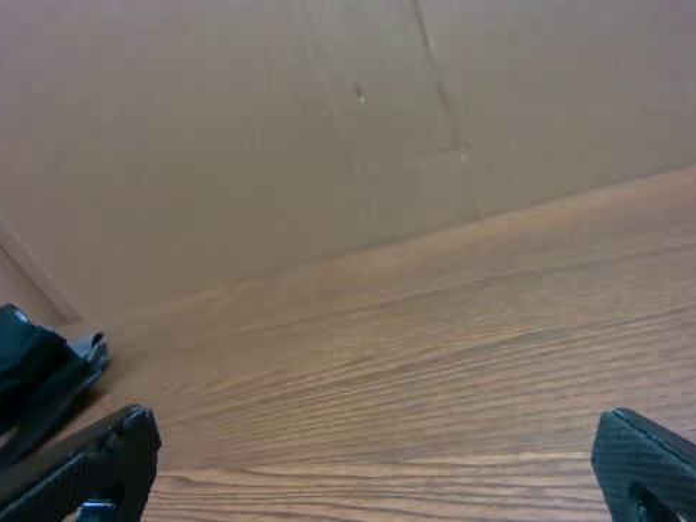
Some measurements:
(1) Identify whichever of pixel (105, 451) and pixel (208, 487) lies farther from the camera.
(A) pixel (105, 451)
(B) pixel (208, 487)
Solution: B
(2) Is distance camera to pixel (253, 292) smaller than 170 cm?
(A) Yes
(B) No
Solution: A
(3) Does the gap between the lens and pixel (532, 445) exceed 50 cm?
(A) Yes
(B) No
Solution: B
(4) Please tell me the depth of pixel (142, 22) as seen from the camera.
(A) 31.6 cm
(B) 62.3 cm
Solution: B
